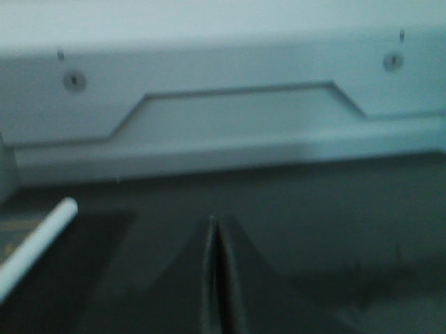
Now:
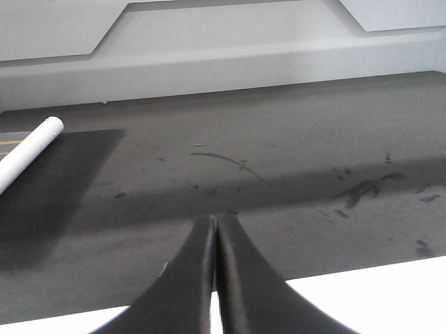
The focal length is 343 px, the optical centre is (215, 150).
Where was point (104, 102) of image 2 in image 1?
[117, 182]
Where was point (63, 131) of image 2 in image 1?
[78, 213]
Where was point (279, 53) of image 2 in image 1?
[285, 135]
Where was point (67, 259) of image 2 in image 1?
out of view
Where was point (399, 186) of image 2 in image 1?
[411, 287]
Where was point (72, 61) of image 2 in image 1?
[90, 144]
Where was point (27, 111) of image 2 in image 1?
[43, 190]
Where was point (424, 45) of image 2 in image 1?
[425, 128]
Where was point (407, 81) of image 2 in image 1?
[411, 164]
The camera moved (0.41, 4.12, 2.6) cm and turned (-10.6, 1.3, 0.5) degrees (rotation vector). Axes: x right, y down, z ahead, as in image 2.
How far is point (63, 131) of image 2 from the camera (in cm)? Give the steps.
In image 1: (78, 213)
Lens distortion: small
Corrected for the turn = (78, 213) rotated by (10.6, -1.3, -0.5) degrees = (72, 150)
Shift in y = 150 - 131 = 19 px
Pixels from centre = 150 - 150 = 0 px
Depth = (focal length * move down - pixels from centre * move ahead) / shift = (343 * 4.12 - 0 * 2.6) / 19 = (1413.16 - 0) / 19 = 1413.16 / 19 = 74.4 cm
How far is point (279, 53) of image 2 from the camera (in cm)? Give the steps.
In image 1: (285, 135)
Lens distortion: small
Corrected for the turn = (285, 135) rotated by (10.6, -1.3, -0.5) degrees = (278, 70)
Shift in y = 70 - 53 = 17 px
Pixels from centre = 70 - 150 = -80 px
Depth = (focal length * move down - pixels from centre * move ahead) / shift = (343 * 4.12 - (-80) * 2.6) / 17 = (1413.16 - (-208)) / 17 = 1621.16 / 17 = 95.4 cm
